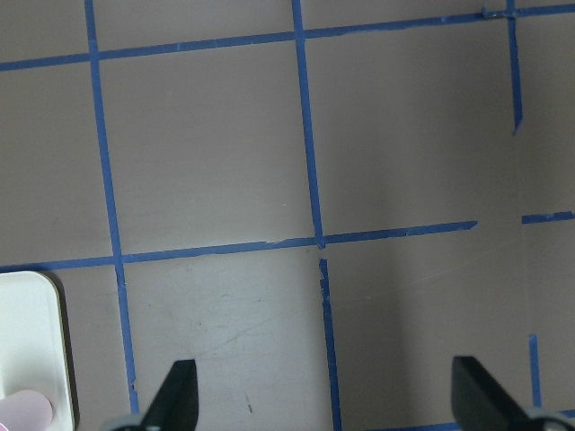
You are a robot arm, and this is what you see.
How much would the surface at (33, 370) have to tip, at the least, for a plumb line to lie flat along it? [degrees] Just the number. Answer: 89
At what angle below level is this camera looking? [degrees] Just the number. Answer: 87
